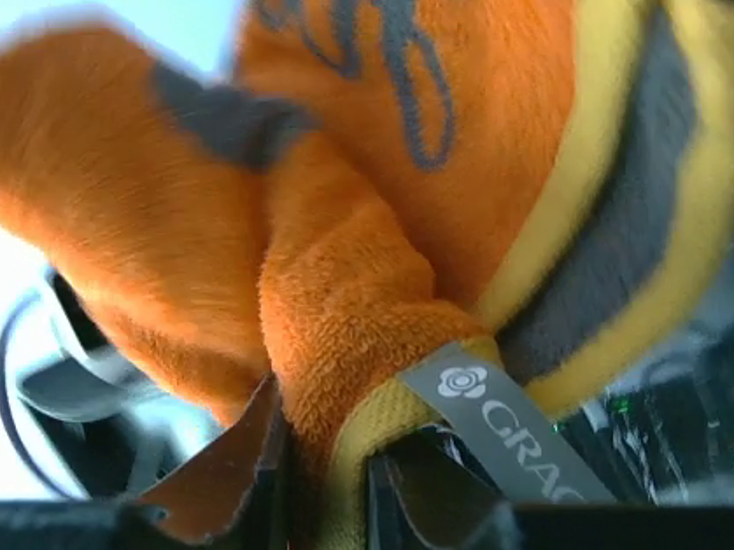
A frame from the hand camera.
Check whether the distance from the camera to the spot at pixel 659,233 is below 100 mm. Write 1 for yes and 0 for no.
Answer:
0
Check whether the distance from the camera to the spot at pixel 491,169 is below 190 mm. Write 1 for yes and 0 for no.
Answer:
1
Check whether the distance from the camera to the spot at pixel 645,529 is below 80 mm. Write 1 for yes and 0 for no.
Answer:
1
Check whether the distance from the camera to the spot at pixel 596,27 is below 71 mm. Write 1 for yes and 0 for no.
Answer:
0
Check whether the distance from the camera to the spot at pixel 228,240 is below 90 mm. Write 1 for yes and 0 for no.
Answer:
0
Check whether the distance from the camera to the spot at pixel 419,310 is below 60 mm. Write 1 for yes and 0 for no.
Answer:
0
